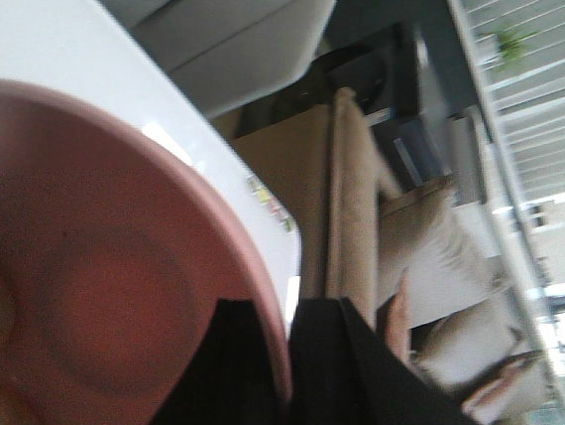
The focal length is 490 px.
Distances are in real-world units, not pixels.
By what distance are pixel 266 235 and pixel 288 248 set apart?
0.08 meters

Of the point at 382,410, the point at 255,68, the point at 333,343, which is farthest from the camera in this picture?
the point at 255,68

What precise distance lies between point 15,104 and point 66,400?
97mm

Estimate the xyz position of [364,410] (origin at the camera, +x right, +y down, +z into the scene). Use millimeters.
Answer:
(13, 31, 77)

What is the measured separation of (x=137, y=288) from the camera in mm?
158

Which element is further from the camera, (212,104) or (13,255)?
(212,104)

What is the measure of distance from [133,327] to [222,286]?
1.53 inches

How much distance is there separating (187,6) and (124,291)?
968 mm

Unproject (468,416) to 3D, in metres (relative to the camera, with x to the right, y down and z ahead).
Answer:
(0.027, 0.030, 0.074)

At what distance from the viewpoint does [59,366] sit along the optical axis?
0.16 meters

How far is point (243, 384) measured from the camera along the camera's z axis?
3.19 inches

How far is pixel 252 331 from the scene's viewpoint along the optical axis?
0.316ft

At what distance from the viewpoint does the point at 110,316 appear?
0.16 metres

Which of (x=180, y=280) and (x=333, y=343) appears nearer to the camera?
(x=333, y=343)

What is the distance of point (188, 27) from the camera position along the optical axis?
3.374 ft

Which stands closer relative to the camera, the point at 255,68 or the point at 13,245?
the point at 13,245

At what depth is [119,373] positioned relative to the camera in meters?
0.16

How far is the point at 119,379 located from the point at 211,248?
5.9 centimetres

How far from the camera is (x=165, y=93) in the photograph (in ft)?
2.11

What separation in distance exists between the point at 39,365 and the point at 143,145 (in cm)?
10.3

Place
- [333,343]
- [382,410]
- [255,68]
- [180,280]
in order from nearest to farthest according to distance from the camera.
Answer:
[382,410] < [333,343] < [180,280] < [255,68]

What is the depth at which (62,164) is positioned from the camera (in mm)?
133

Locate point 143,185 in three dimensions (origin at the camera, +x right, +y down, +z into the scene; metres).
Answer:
(-0.039, -0.008, 0.136)
